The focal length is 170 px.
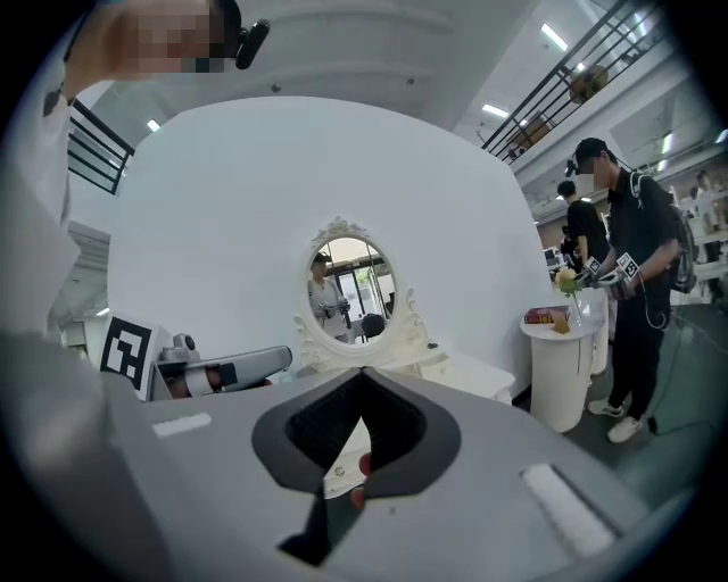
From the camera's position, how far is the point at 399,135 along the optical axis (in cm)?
100.7

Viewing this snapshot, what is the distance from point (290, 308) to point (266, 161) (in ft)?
2.938

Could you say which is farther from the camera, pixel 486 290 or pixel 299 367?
pixel 486 290

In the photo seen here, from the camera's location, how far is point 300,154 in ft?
2.869

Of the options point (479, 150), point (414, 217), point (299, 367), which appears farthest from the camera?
point (479, 150)

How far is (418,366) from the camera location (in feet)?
2.438

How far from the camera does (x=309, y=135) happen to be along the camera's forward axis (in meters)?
0.897

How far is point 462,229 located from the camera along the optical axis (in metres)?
0.995

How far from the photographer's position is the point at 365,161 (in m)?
0.936

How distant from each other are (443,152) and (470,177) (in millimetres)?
281

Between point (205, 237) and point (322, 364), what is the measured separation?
37.72 inches

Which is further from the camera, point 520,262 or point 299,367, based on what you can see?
point 520,262

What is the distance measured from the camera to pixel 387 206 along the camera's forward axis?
926mm

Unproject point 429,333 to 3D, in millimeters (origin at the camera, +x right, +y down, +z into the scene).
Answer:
(365, 273, 903)

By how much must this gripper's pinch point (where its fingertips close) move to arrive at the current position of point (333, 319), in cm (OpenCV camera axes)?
(-14.6, 12.9, 76.3)

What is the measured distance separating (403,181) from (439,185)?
10.40 inches

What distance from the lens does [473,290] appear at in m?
0.972

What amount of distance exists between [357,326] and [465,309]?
0.658 m

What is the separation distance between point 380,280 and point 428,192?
64.7 centimetres

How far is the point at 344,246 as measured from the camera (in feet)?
2.980

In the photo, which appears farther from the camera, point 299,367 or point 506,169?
point 506,169

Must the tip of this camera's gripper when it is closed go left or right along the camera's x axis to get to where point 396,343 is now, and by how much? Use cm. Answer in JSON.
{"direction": "right", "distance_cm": 17.7}

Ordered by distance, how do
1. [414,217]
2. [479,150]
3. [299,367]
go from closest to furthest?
1. [299,367]
2. [414,217]
3. [479,150]

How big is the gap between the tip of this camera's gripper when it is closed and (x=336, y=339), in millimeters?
793

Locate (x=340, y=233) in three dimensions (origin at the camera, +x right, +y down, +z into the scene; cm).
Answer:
(-11.9, -26.4, 86.6)

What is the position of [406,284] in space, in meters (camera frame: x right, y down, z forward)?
(0.224, 0.001, 0.881)

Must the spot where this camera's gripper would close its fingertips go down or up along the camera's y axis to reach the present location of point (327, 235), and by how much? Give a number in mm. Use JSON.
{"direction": "up", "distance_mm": 302}
